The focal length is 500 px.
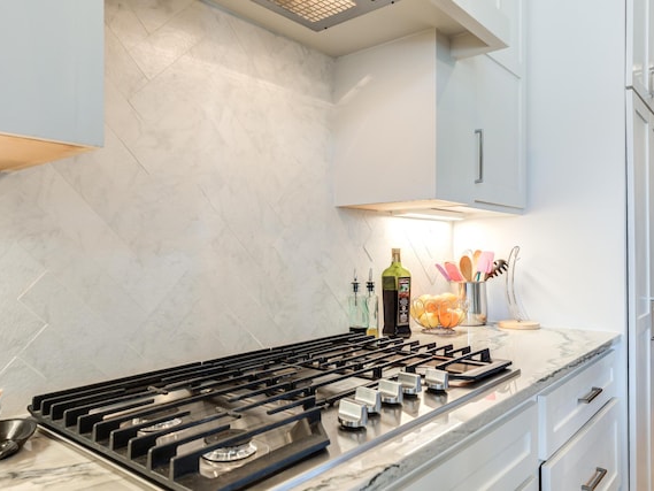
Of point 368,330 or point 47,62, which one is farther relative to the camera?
point 368,330

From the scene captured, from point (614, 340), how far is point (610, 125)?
80 cm

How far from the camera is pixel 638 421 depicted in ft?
6.16

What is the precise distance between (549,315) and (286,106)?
1.33 metres

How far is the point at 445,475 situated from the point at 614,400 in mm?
1257

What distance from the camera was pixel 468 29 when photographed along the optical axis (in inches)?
56.1

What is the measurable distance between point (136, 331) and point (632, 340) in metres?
1.73

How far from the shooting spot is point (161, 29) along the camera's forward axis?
47.2 inches

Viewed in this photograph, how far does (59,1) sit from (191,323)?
788mm

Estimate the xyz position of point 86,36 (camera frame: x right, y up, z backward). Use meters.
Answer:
(-0.34, 0.30, -0.71)

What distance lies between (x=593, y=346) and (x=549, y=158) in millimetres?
805

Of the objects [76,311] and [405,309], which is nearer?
[76,311]

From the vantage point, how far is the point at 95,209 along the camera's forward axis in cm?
108

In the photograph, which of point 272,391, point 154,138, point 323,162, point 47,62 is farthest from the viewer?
point 323,162

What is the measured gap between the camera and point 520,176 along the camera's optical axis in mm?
2020

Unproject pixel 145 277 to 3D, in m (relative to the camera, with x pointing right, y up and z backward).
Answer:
(-0.43, -0.08, -1.17)

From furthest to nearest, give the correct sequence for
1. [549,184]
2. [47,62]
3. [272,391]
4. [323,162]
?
1. [549,184]
2. [323,162]
3. [272,391]
4. [47,62]

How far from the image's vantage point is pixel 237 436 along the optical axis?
683 mm

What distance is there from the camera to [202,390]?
1.00 meters

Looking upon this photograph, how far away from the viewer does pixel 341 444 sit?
29.1 inches

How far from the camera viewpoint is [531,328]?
1945 mm

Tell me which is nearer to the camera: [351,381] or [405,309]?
[351,381]

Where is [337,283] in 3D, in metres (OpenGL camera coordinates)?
(0.04, -0.13, -1.71)
